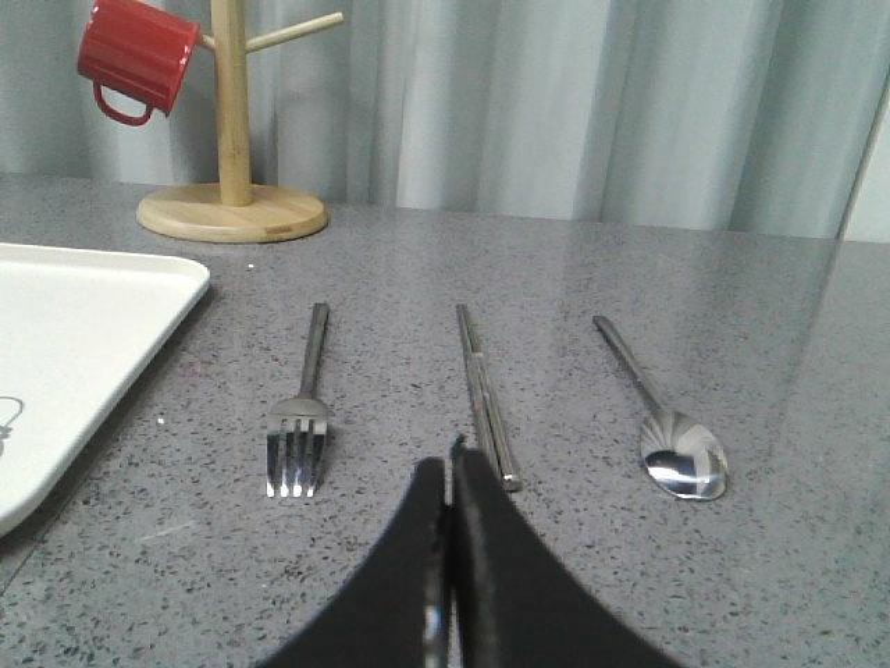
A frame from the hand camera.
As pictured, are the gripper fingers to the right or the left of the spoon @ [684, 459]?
left
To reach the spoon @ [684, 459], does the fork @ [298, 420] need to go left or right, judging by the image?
right
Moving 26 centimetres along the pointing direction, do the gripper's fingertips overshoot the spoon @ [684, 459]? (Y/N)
Y
